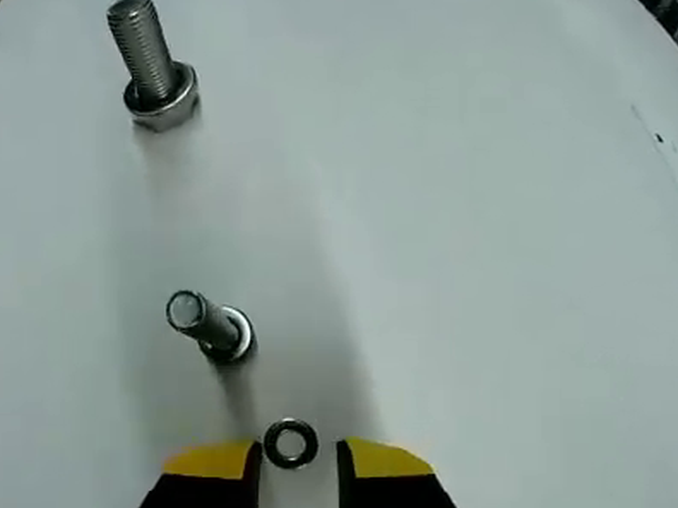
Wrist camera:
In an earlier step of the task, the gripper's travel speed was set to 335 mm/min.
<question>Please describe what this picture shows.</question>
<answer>The picture shows a gripper with black and yellow jaws positioned around a small metal ring on a white surface, with two metal bolts standing nearby.</answer>
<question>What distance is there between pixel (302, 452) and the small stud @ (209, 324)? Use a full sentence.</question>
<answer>A straight line from pixel (302, 452) to the small stud @ (209, 324) would be 6.9 centimeters long.</answer>
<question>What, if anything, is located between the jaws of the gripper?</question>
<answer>A small metal ring</answer>
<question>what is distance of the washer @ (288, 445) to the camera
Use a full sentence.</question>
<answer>The camera's distance to the washer @ (288, 445) comes out to 11.5 centimeters.</answer>
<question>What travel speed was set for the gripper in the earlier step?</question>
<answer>The travel speed was set to 335 mm/min.</answer>
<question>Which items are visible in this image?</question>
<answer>Two upright metal bolts, a small metal ring and the tips of a black and yellow gripper are visible on or above a white surface.</answer>
